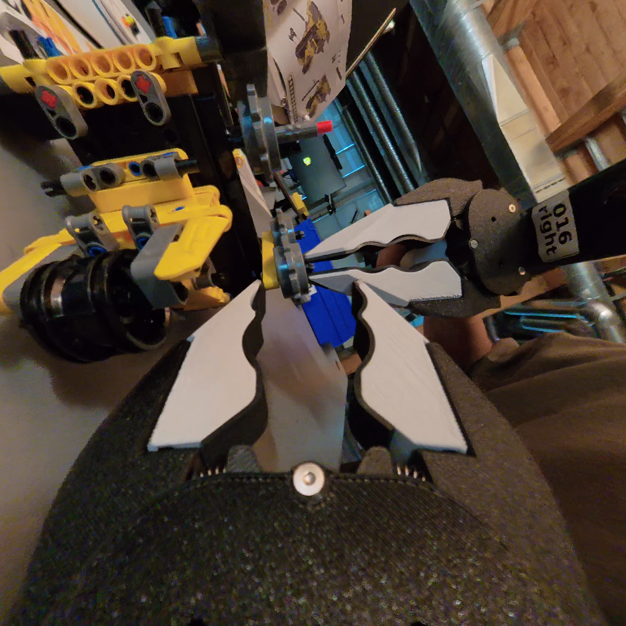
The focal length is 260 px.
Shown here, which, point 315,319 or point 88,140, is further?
point 315,319

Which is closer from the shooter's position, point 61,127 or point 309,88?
point 61,127

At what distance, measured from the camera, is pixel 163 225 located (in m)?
0.091

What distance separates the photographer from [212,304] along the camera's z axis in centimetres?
13.8

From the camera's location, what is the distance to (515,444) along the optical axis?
0.062m

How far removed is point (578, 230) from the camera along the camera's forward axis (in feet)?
0.493

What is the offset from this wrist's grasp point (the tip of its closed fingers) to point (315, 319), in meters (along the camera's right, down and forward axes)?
(0.005, 0.029, 0.442)

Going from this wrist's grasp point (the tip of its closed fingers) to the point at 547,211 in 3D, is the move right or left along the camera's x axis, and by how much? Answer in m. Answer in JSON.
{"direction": "right", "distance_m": 0.151}

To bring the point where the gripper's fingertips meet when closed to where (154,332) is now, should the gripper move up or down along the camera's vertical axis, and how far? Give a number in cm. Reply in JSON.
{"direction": "down", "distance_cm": 2.1}

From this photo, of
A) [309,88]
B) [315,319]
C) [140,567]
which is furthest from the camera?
[315,319]

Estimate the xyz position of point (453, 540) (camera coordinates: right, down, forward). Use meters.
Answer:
(0.024, 0.038, 0.044)

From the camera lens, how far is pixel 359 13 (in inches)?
14.65

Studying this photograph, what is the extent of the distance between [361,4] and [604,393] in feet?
1.797

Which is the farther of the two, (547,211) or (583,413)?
(583,413)

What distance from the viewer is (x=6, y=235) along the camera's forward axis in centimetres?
10.1

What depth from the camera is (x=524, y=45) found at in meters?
2.634

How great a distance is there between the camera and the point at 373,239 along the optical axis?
0.156 m

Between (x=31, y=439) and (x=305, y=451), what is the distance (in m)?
0.230

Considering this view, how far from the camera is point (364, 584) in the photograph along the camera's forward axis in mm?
40

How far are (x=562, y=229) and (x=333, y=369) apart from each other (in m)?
0.500

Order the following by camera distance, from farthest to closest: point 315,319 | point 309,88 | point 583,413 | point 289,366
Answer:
1. point 315,319
2. point 309,88
3. point 289,366
4. point 583,413

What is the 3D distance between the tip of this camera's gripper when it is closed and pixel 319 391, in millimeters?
301

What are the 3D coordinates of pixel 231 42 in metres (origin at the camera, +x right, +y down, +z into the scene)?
(-0.033, -0.109, 0.106)

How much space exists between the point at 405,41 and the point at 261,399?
18.360 ft

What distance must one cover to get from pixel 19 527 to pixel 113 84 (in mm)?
142

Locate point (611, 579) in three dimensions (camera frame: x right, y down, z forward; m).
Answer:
(0.172, 0.154, 0.151)
